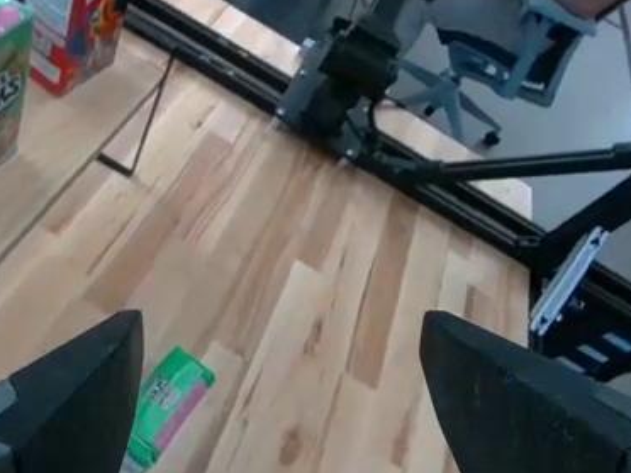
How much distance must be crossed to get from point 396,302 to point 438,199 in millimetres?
197

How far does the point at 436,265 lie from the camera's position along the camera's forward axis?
0.742 metres

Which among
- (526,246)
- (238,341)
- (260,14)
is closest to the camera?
(238,341)

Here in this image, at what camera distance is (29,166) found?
365mm

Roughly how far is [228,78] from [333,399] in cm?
44.3

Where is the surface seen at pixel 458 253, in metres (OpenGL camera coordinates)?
(0.190, -0.023, -0.777)

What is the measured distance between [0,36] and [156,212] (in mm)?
321

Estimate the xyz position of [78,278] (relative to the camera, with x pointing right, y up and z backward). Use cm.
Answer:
(-22.3, -4.0, -49.3)

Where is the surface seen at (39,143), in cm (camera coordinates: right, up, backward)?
(-20.2, 6.9, -38.0)

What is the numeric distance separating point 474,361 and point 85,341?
0.203 feet

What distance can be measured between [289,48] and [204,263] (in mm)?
445

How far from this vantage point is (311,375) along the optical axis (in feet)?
1.829

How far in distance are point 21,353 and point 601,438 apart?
46.7cm

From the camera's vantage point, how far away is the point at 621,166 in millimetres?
685

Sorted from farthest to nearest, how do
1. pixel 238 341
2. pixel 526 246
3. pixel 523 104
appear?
pixel 523 104 → pixel 526 246 → pixel 238 341

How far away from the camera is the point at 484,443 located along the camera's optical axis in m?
0.088

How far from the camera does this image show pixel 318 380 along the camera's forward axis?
0.557 m

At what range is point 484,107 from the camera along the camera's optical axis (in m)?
2.842

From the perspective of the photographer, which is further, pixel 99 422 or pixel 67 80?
pixel 67 80

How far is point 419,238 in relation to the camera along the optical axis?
0.758m

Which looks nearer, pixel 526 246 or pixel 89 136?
pixel 89 136

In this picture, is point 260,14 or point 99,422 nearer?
point 99,422

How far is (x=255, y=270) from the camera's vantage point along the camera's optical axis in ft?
1.960
